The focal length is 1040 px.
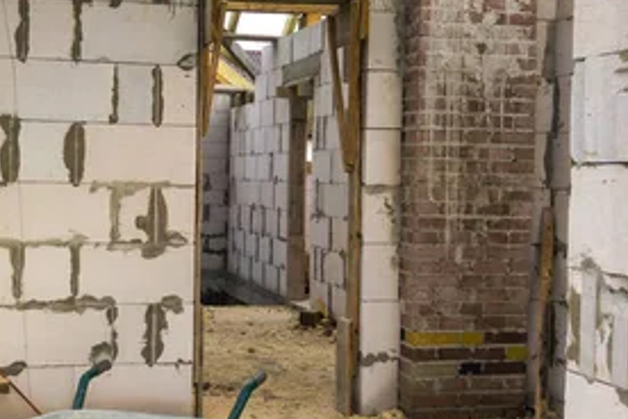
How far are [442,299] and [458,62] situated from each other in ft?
4.86

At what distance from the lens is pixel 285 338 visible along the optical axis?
1002 centimetres

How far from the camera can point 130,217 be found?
623 cm

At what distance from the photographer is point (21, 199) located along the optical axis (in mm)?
6035

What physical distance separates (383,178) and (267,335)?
3789mm

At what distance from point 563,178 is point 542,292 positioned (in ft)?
2.45

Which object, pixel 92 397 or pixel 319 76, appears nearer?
pixel 92 397

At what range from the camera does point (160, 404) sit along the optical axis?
20.7 ft

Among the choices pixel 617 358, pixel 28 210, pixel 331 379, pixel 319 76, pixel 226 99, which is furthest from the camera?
pixel 226 99

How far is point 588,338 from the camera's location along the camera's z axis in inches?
111

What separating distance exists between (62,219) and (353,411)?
7.50 feet

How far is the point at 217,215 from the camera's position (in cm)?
1537

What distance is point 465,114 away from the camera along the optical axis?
6.63m

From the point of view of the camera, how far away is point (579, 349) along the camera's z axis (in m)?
2.86

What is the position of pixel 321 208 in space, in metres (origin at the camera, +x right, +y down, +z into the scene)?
(0.07, -0.01, 10.38)

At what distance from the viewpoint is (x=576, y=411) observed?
2.85 m

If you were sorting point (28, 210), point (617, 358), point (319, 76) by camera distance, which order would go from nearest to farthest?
point (617, 358) → point (28, 210) → point (319, 76)

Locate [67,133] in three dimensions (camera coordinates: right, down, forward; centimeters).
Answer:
(-147, -45, 609)

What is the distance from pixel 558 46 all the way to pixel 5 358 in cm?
402

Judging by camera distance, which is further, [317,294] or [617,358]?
[317,294]

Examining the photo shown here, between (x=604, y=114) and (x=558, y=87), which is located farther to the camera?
(x=558, y=87)

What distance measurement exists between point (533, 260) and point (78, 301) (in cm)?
297

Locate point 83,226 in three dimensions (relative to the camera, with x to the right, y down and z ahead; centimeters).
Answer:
(-139, 10, 614)
